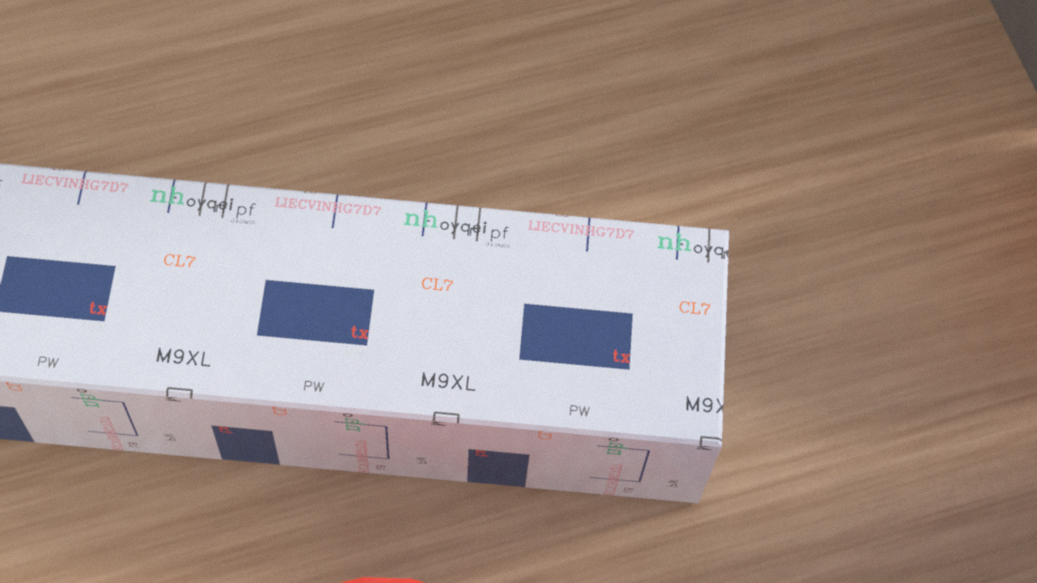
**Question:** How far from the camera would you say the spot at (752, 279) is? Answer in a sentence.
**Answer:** The picture puts the spot at (752, 279) at a depth of 0.389 metres.

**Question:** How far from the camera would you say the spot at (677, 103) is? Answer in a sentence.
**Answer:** The picture puts the spot at (677, 103) at a depth of 0.408 metres.

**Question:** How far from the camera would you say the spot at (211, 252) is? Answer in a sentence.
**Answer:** The picture puts the spot at (211, 252) at a depth of 0.348 metres.

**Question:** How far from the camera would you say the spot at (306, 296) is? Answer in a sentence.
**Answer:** The picture puts the spot at (306, 296) at a depth of 0.345 metres.

